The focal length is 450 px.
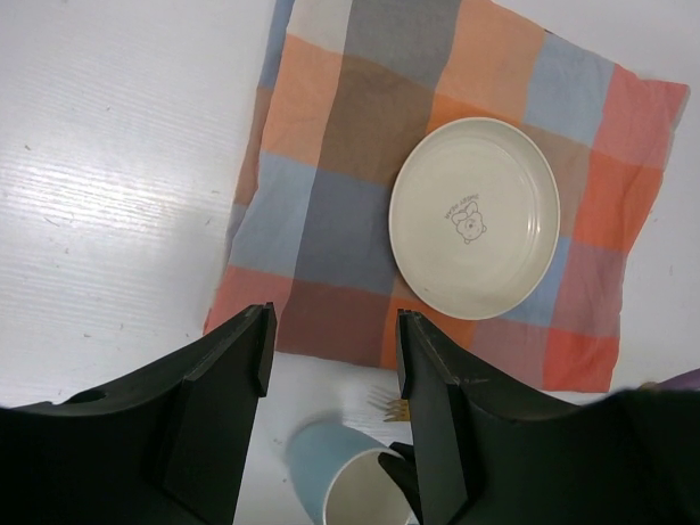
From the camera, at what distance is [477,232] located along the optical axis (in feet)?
1.522

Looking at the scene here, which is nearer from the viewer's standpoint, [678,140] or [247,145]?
[247,145]

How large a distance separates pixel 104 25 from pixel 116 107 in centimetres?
6.1

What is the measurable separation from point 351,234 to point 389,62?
16.1cm

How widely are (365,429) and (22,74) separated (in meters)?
0.416

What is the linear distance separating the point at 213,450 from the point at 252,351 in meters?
0.039

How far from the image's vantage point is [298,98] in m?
0.382

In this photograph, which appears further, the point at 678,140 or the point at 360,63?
the point at 678,140

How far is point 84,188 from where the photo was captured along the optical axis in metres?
0.347

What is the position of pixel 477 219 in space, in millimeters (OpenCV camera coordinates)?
(132, -45, 462)

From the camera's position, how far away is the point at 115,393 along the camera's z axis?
7.8 centimetres

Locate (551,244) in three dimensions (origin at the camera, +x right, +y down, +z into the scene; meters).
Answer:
(0.216, -0.020, 0.477)

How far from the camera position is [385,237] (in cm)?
42.9

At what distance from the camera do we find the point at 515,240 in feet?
1.570

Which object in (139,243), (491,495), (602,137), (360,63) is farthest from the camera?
(602,137)

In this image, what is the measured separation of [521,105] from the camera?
463mm

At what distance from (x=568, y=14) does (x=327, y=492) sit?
526 millimetres

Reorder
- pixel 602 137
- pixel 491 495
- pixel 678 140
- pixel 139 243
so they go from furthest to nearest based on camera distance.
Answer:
pixel 678 140
pixel 602 137
pixel 139 243
pixel 491 495

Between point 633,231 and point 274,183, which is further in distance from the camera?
point 633,231

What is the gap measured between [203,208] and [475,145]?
270 millimetres

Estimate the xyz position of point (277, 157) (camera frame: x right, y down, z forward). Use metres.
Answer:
(-0.062, -0.089, 0.383)

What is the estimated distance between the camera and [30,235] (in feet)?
1.107

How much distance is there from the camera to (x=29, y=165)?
333 millimetres
